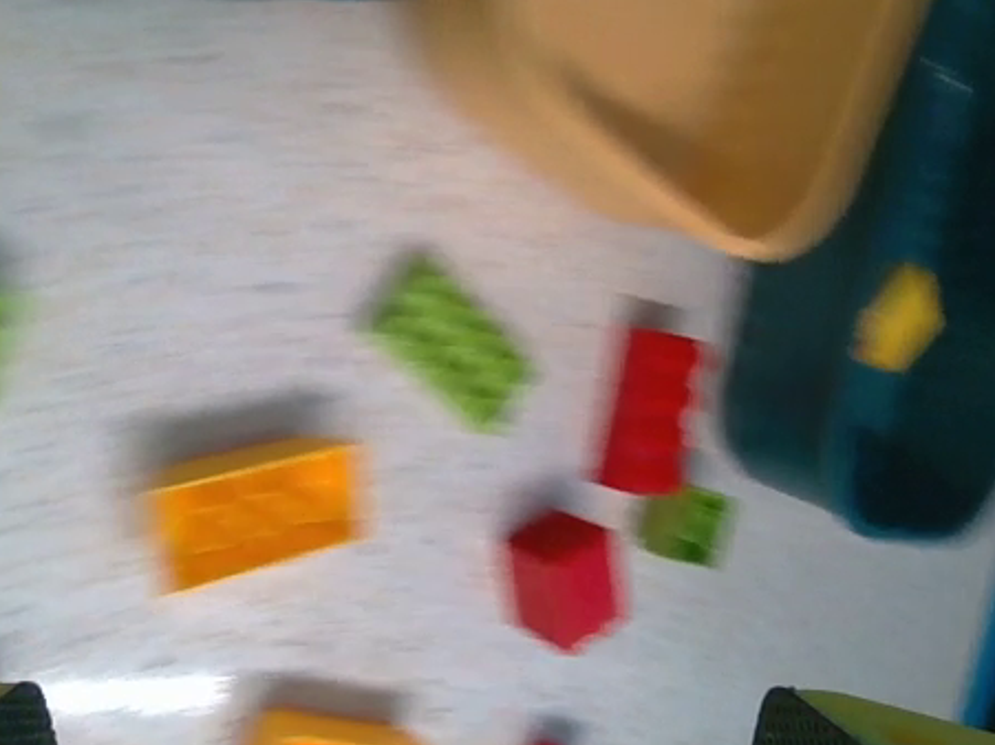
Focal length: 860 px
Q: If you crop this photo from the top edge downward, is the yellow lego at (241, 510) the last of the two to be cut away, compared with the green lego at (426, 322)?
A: yes
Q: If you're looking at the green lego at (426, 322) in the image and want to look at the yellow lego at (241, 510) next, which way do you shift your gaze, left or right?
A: left
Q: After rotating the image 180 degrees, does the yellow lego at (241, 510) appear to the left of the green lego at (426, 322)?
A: no
